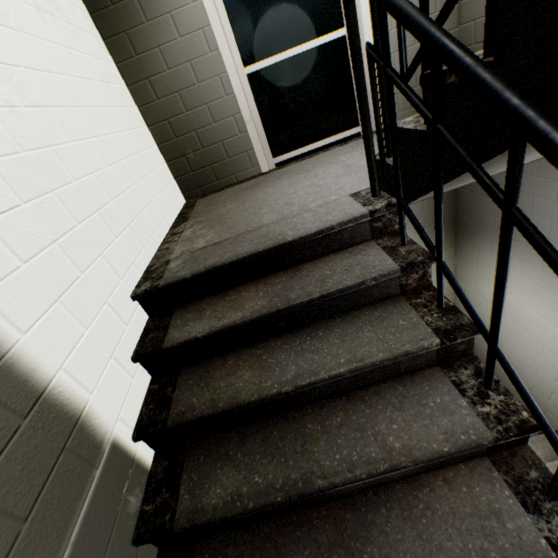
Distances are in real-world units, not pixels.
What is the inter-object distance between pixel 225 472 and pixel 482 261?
3564mm

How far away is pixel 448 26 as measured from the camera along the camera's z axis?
2559mm

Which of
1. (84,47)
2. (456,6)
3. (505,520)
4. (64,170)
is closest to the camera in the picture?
(505,520)

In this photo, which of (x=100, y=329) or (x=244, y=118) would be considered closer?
(x=100, y=329)

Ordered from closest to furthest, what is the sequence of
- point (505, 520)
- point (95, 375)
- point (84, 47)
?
point (505, 520)
point (95, 375)
point (84, 47)

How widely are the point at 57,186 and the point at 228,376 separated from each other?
1.17 meters

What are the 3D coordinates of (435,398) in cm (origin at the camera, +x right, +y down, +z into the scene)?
(62, 47, 111)

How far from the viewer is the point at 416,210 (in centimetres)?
345

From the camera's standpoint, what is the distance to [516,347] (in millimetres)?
3262

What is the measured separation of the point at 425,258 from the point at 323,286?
1.56 ft

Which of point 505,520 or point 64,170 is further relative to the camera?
point 64,170

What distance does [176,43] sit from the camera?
7.92 feet

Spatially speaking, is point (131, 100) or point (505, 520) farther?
point (131, 100)

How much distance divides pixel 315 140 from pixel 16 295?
2.95m

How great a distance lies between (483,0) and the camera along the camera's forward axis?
2260 mm

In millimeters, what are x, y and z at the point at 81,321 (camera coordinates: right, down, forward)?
(-813, 175, 1167)

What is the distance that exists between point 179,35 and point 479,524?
11.6 feet

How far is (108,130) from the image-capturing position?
1931 millimetres

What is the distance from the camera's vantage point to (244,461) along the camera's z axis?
1.15m

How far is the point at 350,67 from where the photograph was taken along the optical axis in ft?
9.14

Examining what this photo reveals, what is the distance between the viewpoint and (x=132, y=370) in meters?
1.36

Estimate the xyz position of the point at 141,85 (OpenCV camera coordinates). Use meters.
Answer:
(-1.22, -1.73, 2.53)

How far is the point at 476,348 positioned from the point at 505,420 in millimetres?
3834
